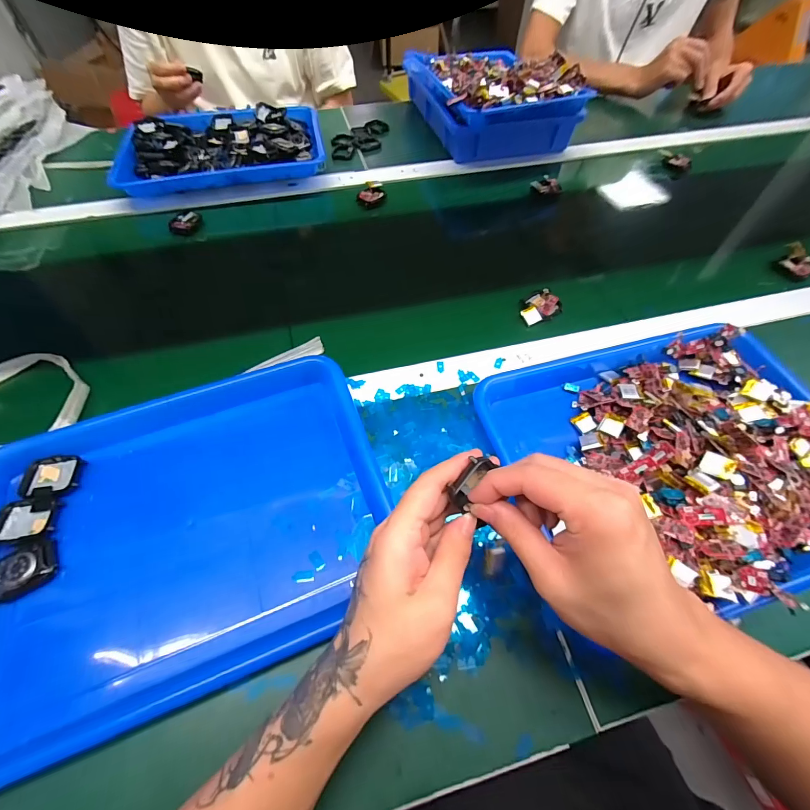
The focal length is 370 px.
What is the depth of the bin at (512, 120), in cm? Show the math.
Endpoints: (410, 97), (595, 95)
Actual size ≈ 34.8 cm
Size in the image = √((595 − 410)² + (97 − 95)²) = 185 px
Depth = focal length × actual size / size in the image = 370 × 34.8 / 185 = 69.6 cm
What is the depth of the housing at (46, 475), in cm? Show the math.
Endpoints: (21, 479), (79, 472)
Actual size ≈ 5.4 cm
Size in the image = √((79 − 21)² + (479 − 472)²) = 58 px
Depth = focal length × actual size / size in the image = 370 × 5.4 / 58 = 34.4 cm
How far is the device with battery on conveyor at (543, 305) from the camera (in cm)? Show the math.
Endpoints: (521, 319), (558, 297)
Actual size ≈ 5.5 cm
Size in the image = √((558 − 521)² + (319 − 297)²) = 43 px
Depth = focal length × actual size / size in the image = 370 × 5.5 / 43 = 47.3 cm
